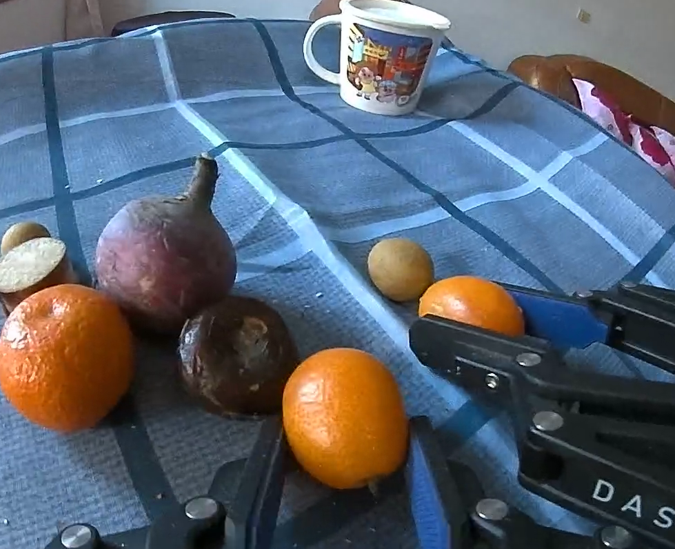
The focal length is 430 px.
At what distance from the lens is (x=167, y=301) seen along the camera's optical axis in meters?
0.124

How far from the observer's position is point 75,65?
281mm

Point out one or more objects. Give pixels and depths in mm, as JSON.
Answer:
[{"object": "small round orange", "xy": [345, 417], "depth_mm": 100}]

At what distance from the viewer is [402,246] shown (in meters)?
0.178

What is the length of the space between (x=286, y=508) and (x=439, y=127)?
32.9 centimetres

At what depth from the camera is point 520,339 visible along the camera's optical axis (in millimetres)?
117

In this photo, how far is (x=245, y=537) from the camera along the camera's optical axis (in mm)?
68

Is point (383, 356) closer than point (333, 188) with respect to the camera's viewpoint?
Yes

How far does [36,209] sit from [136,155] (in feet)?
0.244

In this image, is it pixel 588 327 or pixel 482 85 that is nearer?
pixel 588 327

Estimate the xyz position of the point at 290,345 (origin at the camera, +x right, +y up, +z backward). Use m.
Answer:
(-0.015, -0.022, -0.133)

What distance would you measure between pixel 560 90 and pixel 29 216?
2.505 m

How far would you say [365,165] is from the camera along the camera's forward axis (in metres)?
0.276

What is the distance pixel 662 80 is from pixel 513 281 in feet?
11.055

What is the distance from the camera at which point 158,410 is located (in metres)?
0.124

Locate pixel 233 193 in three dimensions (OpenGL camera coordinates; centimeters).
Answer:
(-5.5, 4.4, -22.0)

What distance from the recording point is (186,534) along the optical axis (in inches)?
2.52

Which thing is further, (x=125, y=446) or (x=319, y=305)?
(x=319, y=305)
